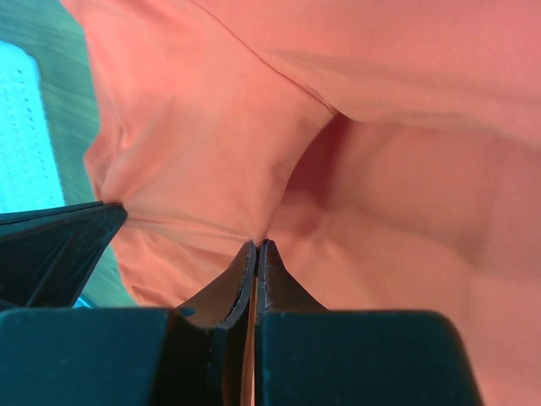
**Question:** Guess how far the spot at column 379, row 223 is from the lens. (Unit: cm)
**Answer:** 16.6

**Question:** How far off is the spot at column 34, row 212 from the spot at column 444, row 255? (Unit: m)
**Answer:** 0.226

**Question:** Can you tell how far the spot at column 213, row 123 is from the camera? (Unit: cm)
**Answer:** 18.5

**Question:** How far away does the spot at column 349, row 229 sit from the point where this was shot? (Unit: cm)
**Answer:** 17.7

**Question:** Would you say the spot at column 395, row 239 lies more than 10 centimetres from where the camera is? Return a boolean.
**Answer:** True

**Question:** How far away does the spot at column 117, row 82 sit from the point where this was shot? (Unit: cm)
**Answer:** 22.6

